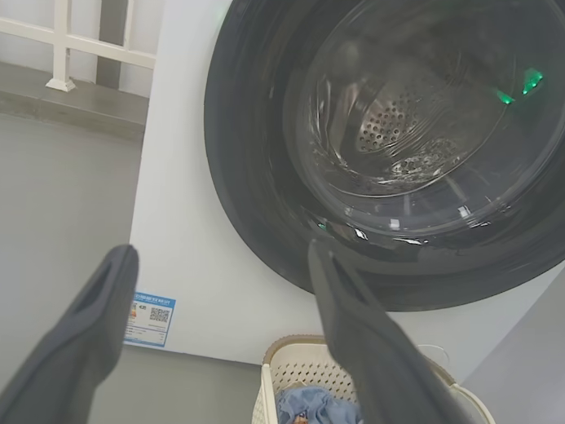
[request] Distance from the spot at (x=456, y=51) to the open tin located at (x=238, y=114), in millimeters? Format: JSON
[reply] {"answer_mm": null}
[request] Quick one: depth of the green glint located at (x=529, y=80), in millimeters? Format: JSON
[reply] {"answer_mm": 464}
